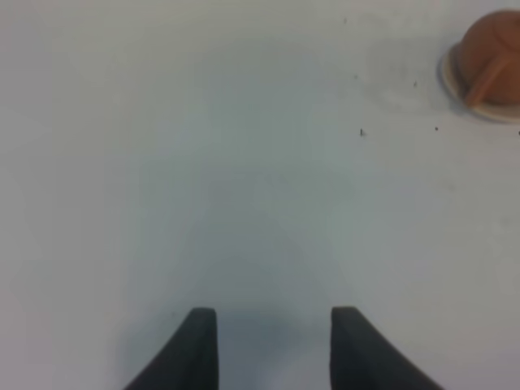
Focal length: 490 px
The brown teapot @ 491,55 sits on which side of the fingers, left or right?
Right.
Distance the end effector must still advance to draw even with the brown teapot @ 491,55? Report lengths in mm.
~334 millimetres.
